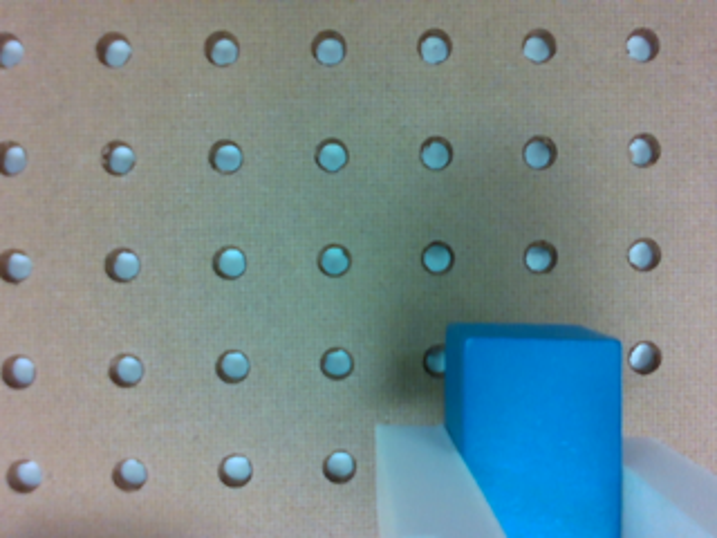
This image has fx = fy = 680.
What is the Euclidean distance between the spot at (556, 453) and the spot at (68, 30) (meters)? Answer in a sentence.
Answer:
The Euclidean distance from the spot at (556, 453) to the spot at (68, 30) measures 0.142 meters.
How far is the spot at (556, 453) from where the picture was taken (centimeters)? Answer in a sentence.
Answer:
Seen from the camera, the spot at (556, 453) lies at a depth of 12.4 centimeters.
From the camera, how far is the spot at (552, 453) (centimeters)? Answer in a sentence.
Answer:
The estimated depth of the spot at (552, 453) from the camera is 12.4 centimeters.
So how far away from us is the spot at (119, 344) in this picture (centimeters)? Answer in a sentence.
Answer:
The depth of the spot at (119, 344) is 16.6 centimeters.
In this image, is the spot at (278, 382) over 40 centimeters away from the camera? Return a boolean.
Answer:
false
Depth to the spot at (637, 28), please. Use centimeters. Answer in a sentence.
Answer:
The spot at (637, 28) appears at a camera distance of 16.8 centimeters.
